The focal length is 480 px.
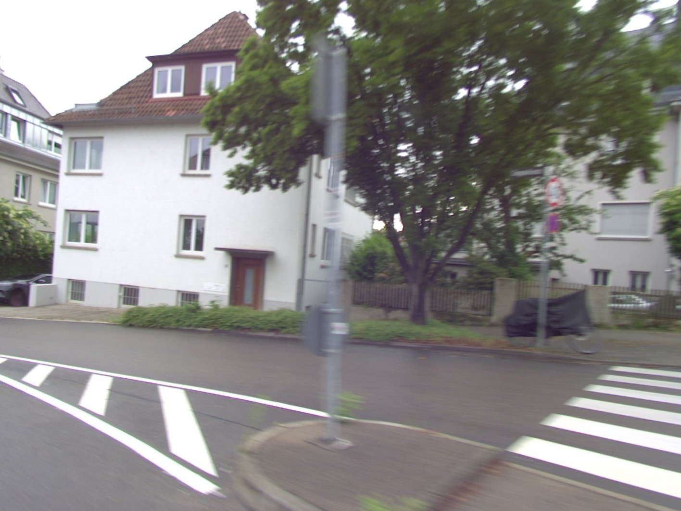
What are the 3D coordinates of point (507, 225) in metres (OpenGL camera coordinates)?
(6.14, 1.06, -18.35)

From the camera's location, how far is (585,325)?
371 inches

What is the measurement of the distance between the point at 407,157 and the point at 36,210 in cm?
2470

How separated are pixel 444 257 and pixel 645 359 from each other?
4375 millimetres

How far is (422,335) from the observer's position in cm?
1085

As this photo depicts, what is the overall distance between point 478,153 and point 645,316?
824 centimetres

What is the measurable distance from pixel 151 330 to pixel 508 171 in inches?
413

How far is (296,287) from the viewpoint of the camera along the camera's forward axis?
1650 centimetres

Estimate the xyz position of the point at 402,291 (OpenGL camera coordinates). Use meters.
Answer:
(2.03, -1.16, -16.01)

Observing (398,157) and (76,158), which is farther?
(76,158)

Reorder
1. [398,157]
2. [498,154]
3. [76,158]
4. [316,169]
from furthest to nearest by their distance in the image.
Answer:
[76,158] → [316,169] → [498,154] → [398,157]

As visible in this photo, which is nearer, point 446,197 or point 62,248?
point 446,197

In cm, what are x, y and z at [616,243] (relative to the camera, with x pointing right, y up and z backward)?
(1170, 50, -2153)

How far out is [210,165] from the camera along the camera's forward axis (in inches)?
691

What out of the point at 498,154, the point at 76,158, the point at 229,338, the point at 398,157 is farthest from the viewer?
the point at 76,158

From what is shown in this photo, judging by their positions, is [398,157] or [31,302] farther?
[31,302]

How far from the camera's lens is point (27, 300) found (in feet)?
63.2

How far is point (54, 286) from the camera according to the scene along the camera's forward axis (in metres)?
19.3

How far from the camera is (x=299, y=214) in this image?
16560 millimetres

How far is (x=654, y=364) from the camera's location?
334 inches

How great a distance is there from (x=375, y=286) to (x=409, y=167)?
901cm

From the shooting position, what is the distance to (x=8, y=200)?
2450 centimetres

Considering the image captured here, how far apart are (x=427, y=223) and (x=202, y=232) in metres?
11.2
